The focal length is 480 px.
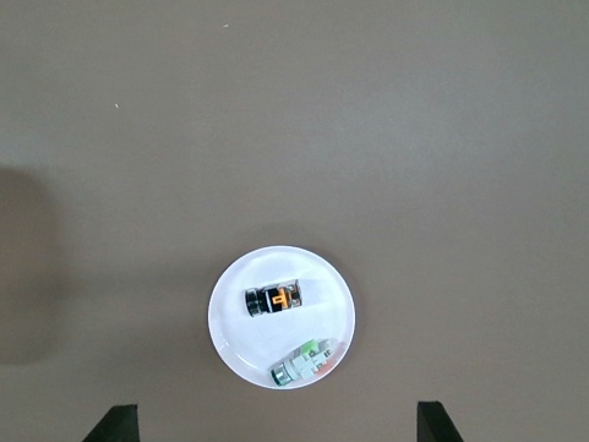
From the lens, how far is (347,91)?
586 millimetres

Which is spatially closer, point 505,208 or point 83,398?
point 505,208

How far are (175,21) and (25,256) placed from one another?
1.163 ft

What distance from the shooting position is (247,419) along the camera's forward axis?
2.031 ft

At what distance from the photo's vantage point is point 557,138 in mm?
579

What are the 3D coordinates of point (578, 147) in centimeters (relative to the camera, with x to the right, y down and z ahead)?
(35.3, -9.1, 57.8)

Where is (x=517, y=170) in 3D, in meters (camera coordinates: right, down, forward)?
(0.278, -0.063, 0.583)

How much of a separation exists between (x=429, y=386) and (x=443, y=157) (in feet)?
0.97

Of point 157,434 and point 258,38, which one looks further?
point 157,434

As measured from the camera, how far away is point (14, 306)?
24.49 inches

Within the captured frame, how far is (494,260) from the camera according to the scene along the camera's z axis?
59.2 cm

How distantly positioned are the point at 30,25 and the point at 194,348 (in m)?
0.45

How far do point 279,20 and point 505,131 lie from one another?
308mm

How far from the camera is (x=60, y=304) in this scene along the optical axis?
0.62 m

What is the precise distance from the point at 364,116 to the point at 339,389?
35.2 centimetres

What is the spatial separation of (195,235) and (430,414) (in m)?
0.50

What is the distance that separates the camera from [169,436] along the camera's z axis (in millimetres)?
625

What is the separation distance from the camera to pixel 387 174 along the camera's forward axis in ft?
1.94

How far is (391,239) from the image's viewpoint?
596 mm

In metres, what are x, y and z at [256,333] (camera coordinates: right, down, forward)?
(-0.048, 0.145, 0.607)

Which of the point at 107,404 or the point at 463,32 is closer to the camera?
the point at 463,32
